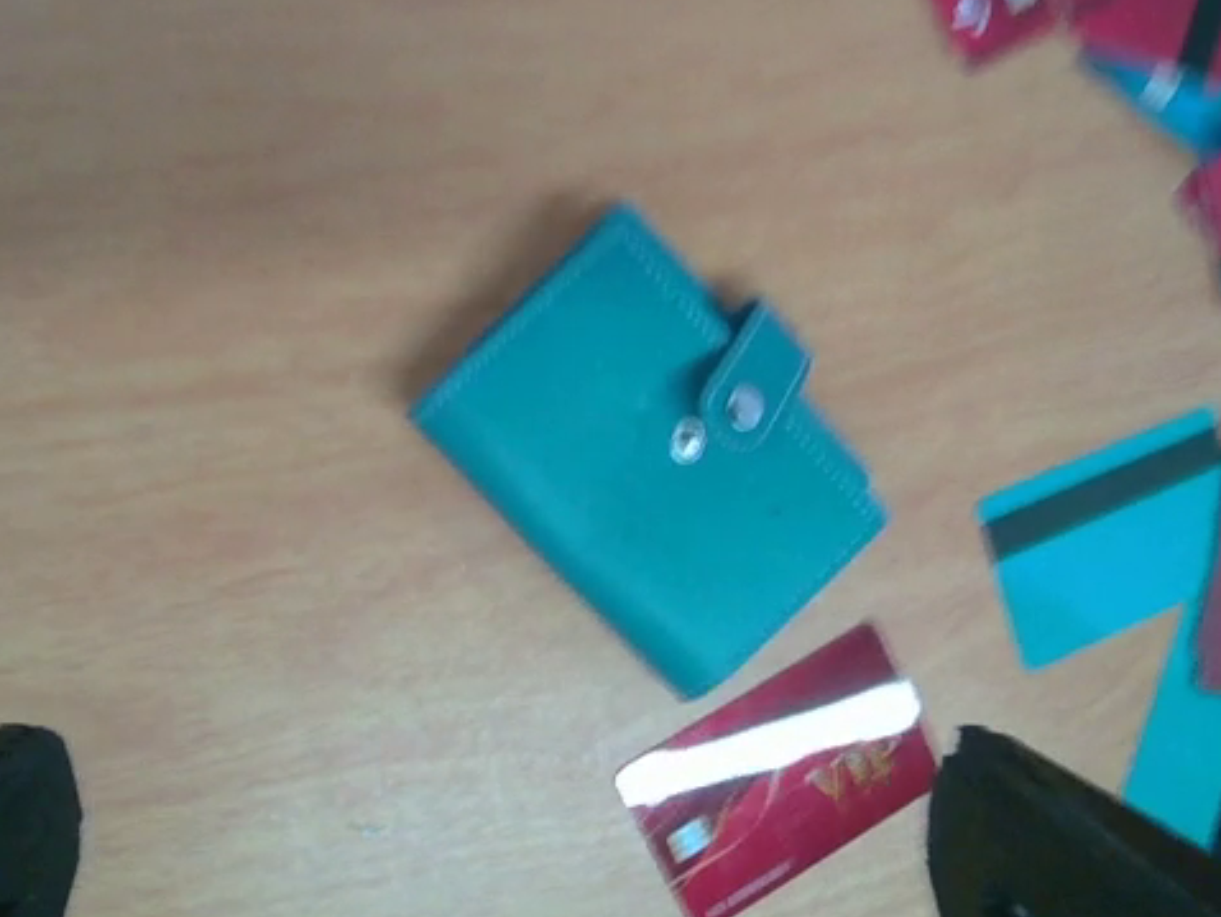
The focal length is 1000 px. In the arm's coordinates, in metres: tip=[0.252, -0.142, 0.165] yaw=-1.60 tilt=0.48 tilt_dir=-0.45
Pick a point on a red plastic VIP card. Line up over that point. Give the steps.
Red plastic VIP card: pixel (805, 759)
Where the gripper would land: (373, 553)
Error right in the image ≈ 0.121 m
Error up in the image ≈ -0.059 m
Image right, in the arm's axes = (cos(yaw), sin(yaw)) = (cos(-1.60), sin(-1.60)) = (-0.029, -1.000)
Image up, in the arm's axes = (-sin(yaw), cos(yaw)) = (1.000, -0.029)
Move = error right · image right + error up · image up = 0.121 · (-0.029, -1.000) + (-0.059) · (1.000, -0.029) = (-0.063, -0.119) m
Goal = tip + move = (0.252, -0.142) + (-0.063, -0.119) = (0.189, -0.261) m
Distance to move = √((-0.063)² + (-0.119)²) = 0.135 m
Lined up to begin with (within 0.02 m)? 0.135 ≥ 0.02, so no
